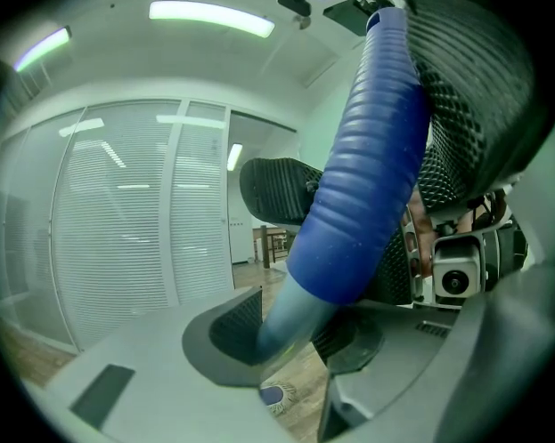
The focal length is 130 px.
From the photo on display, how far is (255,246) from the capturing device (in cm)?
507.8

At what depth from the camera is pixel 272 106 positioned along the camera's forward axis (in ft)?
4.817

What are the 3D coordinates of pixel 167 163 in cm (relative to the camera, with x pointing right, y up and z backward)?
(-89.3, 47.2, -86.5)

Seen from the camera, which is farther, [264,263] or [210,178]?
[264,263]

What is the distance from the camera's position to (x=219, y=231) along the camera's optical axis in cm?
104.7

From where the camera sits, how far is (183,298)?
2.723ft

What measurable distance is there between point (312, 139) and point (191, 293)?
196.6 cm

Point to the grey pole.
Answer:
(285,323)

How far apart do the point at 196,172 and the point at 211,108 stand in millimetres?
777

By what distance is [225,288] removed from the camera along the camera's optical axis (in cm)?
100.9

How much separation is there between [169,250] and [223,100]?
161.5cm

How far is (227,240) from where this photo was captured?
1069 mm

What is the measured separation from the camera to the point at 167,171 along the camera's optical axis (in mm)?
865

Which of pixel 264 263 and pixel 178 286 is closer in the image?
pixel 178 286

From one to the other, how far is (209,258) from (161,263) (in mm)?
370

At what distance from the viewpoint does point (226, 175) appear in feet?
3.675

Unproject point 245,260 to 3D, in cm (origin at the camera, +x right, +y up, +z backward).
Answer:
(-119.3, -144.6, -483.1)

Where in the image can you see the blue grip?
(365, 172)

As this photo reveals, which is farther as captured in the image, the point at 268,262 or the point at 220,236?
the point at 268,262
